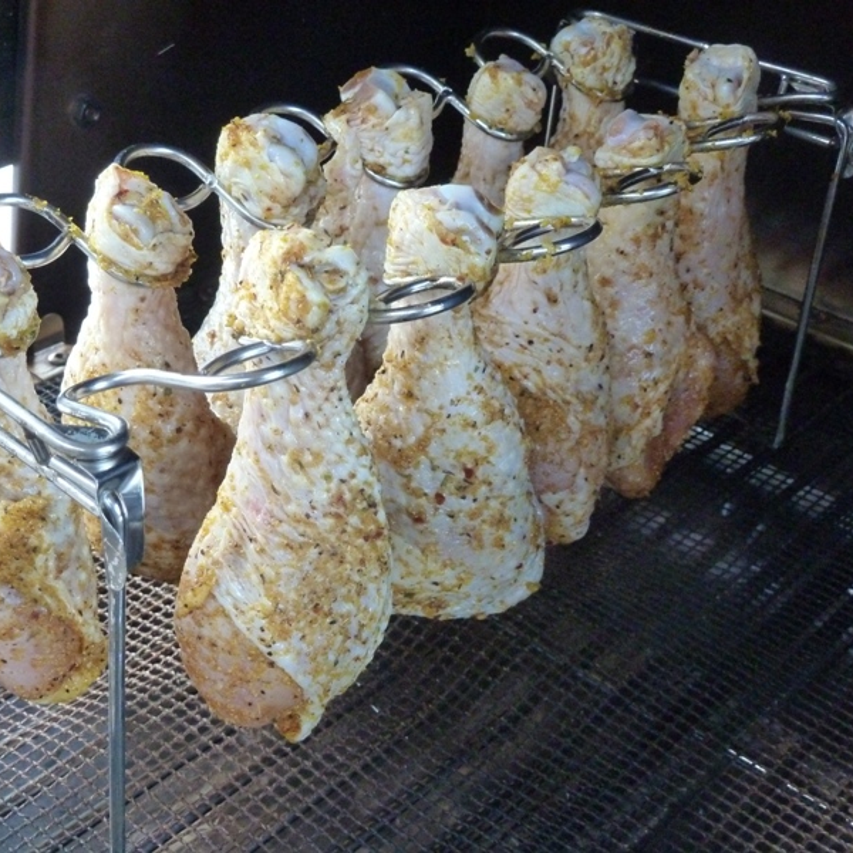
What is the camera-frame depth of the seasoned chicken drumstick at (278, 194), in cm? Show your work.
Opposite edges: (274, 113), (234, 431)
Real size parallel to the image plane ≈ 10.2 cm
Size in the image = √((274 − 234)² + (431 − 113)²) = 321 px
Focal length ≈ 1440 px
Distance from the camera = focal length × real size ÷ size in the image = 1440 × 10.2 ÷ 321 = 45.8 cm
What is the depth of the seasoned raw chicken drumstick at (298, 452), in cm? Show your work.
Opposite edges: (350, 247), (256, 728)
Real size parallel to the image plane ≈ 13.4 cm
Size in the image = √((350 − 256)² + (728 − 247)²) = 490 px
Distance from the camera = focal length × real size ÷ size in the image = 1440 × 13.4 ÷ 490 = 39.4 cm
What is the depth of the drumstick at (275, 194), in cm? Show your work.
Opposite edges: (271, 114), (233, 433)
Real size parallel to the image plane ≈ 10.2 cm
Size in the image = √((271 − 233)² + (433 − 114)²) = 321 px
Distance from the camera = focal length × real size ÷ size in the image = 1440 × 10.2 ÷ 321 = 45.8 cm
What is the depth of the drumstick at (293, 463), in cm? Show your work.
Opposite edges: (348, 247), (258, 726)
Real size parallel to the image plane ≈ 13.3 cm
Size in the image = √((348 − 258)² + (726 − 247)²) = 487 px
Distance from the camera = focal length × real size ÷ size in the image = 1440 × 13.3 ÷ 487 = 39.3 cm
